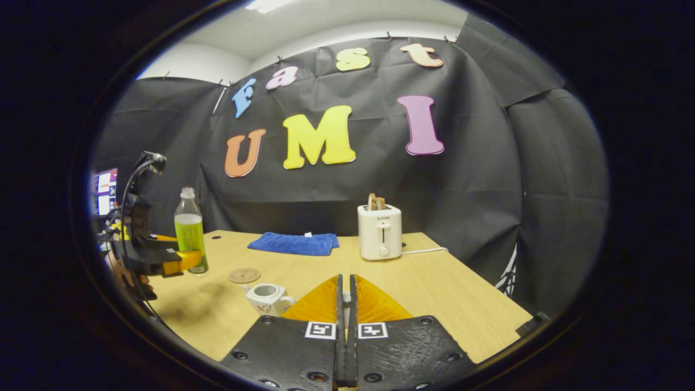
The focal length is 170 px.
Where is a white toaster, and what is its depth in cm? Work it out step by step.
Location: (377, 221)
Opposite edges: (358, 232), (401, 231)
Apparent size = sqrt((401 - 358)^2 + (232 - 231)^2) = 43 px
True size ≈ 12.6 cm
Depth = focal length * true size / apparent size = 170 * 12.6 / 43 = 49.8 cm
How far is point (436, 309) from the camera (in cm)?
21.6
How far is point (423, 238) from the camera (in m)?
0.645
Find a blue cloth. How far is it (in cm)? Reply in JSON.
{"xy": [297, 245], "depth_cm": 62.2}
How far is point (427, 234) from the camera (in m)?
0.692
